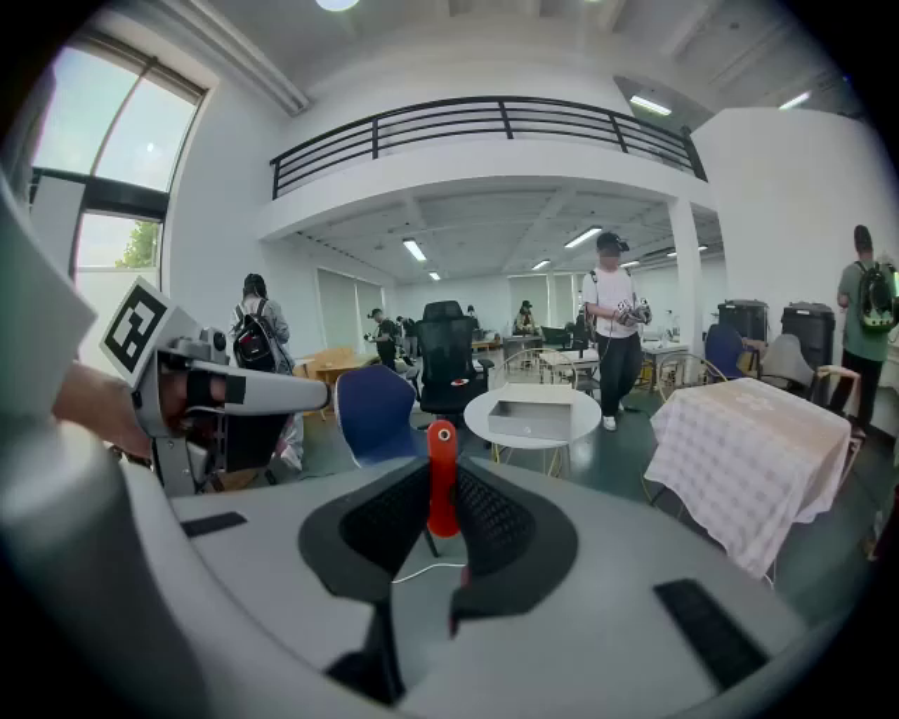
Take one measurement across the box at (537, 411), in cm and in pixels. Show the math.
Physical size: about 25.2 cm
Edge pixels: (494, 408), (571, 414)
Size in pixels = sqrt((571 - 494)^2 + (414 - 408)^2) = 77 px
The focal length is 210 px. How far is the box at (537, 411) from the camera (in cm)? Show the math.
Depth = focal length * physical size / size in pixels = 210 * 25.2 / 77 = 68.7 cm
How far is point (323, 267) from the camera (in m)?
3.40
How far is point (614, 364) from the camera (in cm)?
149.1
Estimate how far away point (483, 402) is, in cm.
86.8
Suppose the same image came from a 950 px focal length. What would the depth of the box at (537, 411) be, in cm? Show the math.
Depth = focal length * physical size / size in pixels = 950 * 25.2 / 77 = 310.9 cm
